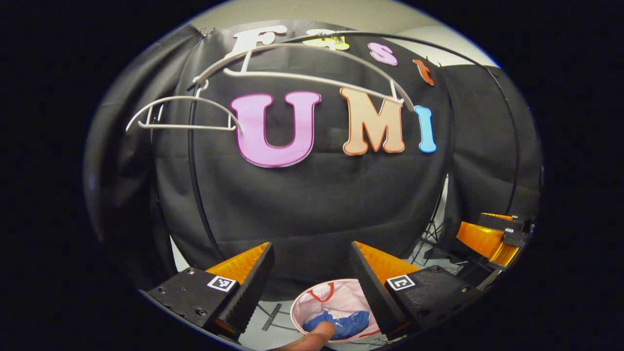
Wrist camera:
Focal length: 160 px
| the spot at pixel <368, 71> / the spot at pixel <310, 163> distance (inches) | 22.1 |
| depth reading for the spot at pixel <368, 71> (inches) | 20.3 |
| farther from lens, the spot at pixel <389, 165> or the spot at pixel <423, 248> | spot at pixel <423, 248> |
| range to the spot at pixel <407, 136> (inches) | 23.8 |
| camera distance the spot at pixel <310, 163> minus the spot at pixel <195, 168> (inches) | 8.6 |
